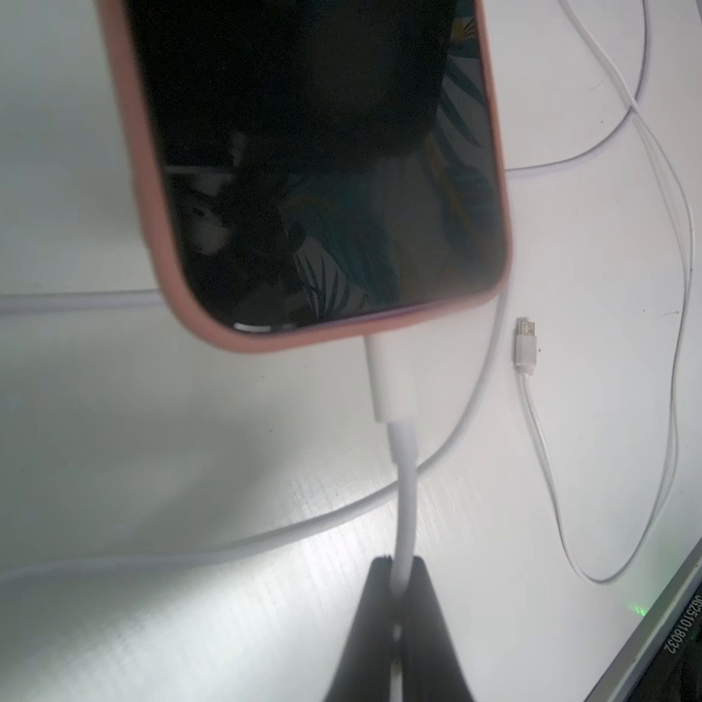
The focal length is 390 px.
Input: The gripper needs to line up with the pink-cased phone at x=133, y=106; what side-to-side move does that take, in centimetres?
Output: Left 3.8 cm.
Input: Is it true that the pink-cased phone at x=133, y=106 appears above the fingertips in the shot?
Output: Yes.
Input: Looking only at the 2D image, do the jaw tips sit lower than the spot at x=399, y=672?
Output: No.
